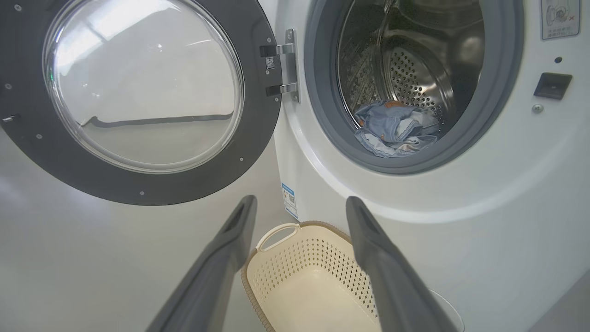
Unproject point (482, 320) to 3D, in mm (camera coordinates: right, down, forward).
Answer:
(293, 209, 327)

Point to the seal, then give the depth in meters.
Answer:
(325, 106), 0.478 meters

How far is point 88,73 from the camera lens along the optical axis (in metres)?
0.35

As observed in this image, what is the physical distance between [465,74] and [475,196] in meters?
0.42

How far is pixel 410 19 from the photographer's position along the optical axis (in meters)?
0.59

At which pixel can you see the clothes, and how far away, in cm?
(392, 128), 43.7 cm

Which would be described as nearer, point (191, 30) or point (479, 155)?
point (479, 155)

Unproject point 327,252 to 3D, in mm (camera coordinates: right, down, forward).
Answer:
(89, 177, 575)

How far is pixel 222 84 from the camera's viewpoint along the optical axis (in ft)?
1.43

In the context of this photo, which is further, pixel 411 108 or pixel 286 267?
pixel 286 267

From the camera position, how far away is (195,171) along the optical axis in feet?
1.64

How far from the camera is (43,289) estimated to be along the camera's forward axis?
59.4cm

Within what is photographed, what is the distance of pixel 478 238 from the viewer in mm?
290

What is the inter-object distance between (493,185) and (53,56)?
2.140ft

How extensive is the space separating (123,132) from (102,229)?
58.5cm

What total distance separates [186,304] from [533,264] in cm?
36.9

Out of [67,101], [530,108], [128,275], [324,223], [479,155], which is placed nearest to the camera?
[530,108]

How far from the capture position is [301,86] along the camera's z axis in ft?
1.62

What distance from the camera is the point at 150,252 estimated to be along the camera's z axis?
0.70 metres
